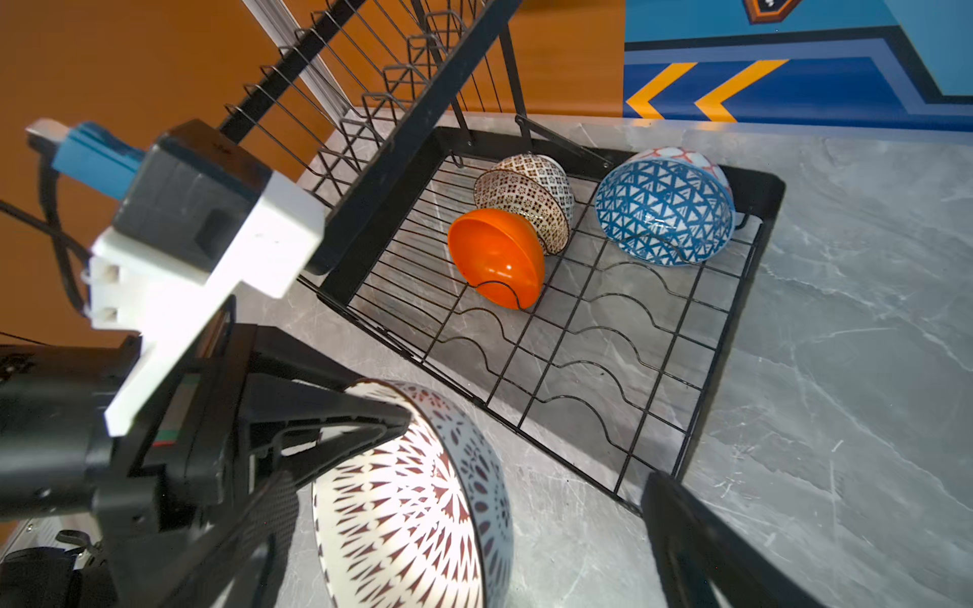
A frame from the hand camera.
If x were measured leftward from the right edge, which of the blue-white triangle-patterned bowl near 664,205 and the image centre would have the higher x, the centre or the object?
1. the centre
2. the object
1

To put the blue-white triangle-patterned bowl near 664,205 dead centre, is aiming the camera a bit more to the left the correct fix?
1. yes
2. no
2

